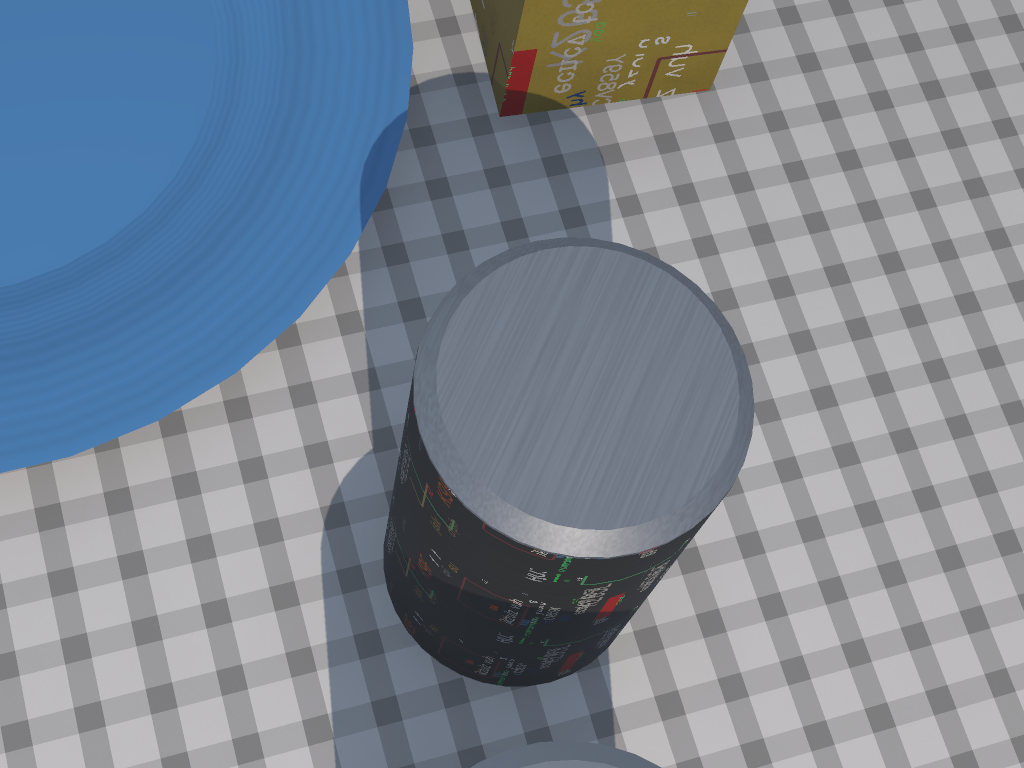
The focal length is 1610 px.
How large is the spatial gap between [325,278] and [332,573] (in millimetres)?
77

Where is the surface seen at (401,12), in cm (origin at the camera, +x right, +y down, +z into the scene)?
(-3.1, -10.6, 45.9)

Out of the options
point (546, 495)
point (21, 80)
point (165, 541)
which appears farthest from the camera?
point (21, 80)

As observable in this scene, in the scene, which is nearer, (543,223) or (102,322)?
(102,322)

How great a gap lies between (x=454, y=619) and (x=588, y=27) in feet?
0.553

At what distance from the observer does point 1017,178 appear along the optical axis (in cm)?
48.1

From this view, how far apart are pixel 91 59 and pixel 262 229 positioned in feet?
0.246

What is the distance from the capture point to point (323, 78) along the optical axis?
451 mm

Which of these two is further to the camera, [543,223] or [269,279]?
[543,223]

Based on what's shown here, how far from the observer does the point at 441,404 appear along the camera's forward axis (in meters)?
0.299

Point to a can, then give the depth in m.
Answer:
[558,455], 0.298 m

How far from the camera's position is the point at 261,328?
0.417 meters

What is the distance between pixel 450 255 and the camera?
44.8 centimetres

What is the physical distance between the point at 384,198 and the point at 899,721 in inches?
7.77

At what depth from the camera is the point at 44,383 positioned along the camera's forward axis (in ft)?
1.334

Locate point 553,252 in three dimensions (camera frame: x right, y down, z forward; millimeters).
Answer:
(8, -26, 314)

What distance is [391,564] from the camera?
1.265 feet

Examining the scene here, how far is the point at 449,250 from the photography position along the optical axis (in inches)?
17.67
